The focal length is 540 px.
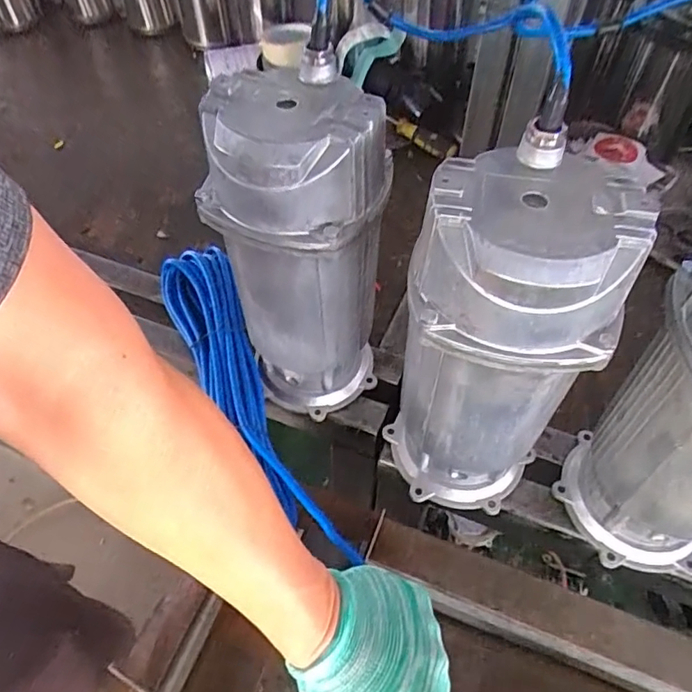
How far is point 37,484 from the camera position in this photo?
1.363 meters

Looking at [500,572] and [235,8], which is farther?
[235,8]

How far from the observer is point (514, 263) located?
27.4 centimetres

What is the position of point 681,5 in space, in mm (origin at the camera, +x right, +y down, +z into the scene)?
(432, -438, 695)

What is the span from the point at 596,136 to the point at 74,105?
46.16 inches

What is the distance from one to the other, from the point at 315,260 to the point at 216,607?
336mm

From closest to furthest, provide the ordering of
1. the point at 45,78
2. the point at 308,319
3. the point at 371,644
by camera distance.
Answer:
the point at 371,644 < the point at 308,319 < the point at 45,78

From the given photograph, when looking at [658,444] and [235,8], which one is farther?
[235,8]

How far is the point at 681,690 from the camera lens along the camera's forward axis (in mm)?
417

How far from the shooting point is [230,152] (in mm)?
343

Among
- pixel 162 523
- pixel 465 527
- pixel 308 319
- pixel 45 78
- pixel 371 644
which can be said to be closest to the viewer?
pixel 162 523

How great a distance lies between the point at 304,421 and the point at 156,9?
99.0 cm

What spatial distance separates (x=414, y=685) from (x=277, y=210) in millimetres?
320

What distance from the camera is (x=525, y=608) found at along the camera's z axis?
444mm

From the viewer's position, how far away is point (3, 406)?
0.237 metres

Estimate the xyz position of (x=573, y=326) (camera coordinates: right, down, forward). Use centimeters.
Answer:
(12.5, -1.1, 29.5)

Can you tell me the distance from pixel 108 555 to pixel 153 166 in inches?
37.49

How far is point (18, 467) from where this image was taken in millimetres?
1391

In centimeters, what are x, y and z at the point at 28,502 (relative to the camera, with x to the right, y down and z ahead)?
(-78.9, 38.9, 134.3)

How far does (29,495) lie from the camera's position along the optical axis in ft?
4.424

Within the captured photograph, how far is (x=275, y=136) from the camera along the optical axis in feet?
1.095

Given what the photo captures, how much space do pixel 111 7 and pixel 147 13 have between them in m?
0.095
